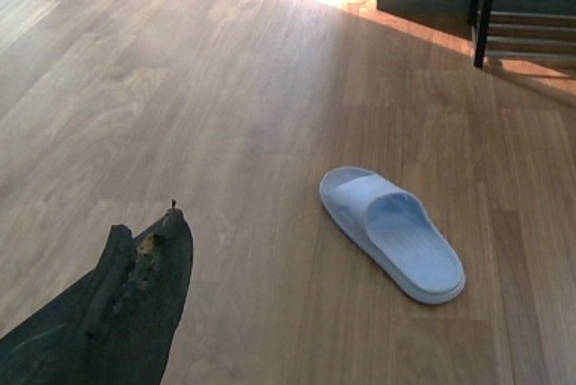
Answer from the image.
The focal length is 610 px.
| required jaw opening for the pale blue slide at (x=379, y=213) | 0.095 meters |
